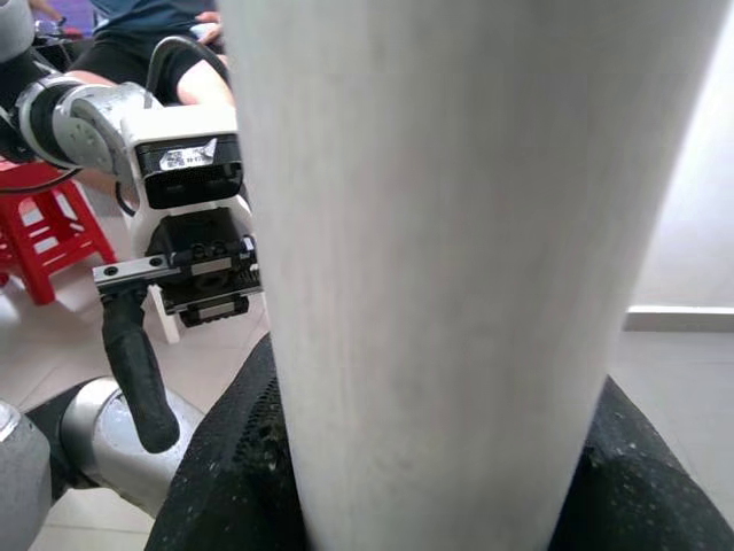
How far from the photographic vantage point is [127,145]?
0.20 m

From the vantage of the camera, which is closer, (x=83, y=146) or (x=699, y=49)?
(x=699, y=49)

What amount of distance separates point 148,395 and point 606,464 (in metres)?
0.17

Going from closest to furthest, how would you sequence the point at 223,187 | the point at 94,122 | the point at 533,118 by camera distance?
the point at 533,118
the point at 223,187
the point at 94,122

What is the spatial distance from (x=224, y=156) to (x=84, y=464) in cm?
26.7

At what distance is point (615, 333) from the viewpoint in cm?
5.4

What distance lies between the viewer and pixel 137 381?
0.592ft

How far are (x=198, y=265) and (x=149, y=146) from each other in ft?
0.18

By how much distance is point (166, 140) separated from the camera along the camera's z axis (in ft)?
0.65

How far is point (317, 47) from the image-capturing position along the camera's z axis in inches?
1.53

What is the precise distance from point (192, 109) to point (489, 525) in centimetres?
20.9

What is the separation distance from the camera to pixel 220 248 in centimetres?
21.9

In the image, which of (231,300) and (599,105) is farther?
(231,300)

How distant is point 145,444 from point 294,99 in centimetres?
17.6

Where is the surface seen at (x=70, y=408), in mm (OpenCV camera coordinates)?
(-222, 101, 343)

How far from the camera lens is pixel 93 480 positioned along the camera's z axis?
33.5 centimetres

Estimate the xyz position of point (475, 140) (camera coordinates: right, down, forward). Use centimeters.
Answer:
(0.9, -1.1, 3.9)

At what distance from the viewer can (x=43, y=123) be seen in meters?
0.32

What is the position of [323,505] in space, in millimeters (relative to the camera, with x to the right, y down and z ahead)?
(-6, 30, 60)

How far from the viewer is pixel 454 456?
56 mm

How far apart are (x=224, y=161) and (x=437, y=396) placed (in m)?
0.17

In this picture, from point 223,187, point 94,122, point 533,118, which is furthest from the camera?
point 94,122

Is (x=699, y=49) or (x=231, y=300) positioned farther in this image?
(x=231, y=300)
